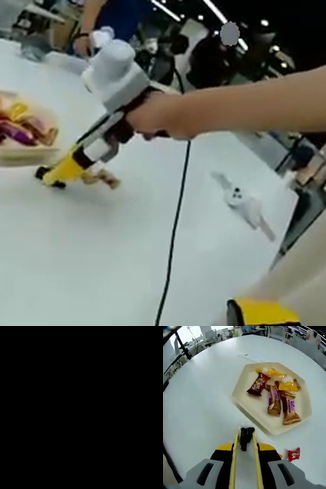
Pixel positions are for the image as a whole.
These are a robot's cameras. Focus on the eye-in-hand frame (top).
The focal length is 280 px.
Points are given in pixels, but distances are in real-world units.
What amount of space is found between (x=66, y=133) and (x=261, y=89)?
15.85 inches

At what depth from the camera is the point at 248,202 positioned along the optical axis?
76.3cm

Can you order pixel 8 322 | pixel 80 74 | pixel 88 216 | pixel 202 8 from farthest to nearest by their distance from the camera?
pixel 202 8, pixel 80 74, pixel 88 216, pixel 8 322

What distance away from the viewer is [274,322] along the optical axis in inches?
3.62

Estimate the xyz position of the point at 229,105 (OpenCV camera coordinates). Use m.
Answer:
(0.080, -0.066, 0.319)

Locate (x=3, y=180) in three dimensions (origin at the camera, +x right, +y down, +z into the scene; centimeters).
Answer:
(-21.5, 2.4, 33.7)

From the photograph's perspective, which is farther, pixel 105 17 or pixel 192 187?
pixel 105 17

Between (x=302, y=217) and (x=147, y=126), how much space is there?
2.992 meters

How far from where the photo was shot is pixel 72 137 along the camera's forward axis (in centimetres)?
56.0

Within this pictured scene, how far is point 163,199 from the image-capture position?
1.854 ft

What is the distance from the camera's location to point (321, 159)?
4610 mm

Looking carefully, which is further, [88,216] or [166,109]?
[88,216]

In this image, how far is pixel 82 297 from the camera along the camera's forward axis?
272mm

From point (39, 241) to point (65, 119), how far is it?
377mm

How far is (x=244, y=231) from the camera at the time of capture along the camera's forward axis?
2.243 feet

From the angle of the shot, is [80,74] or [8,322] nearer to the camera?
[8,322]

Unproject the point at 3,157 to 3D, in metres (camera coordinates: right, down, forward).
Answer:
(-0.231, -0.010, 0.363)

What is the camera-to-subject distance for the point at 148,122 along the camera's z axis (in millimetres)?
342

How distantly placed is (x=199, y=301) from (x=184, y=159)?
516 mm

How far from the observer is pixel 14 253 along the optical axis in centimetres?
26.1

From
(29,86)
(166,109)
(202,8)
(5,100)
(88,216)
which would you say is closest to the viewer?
(166,109)

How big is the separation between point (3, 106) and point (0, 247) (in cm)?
28.4

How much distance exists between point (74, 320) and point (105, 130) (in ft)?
0.730
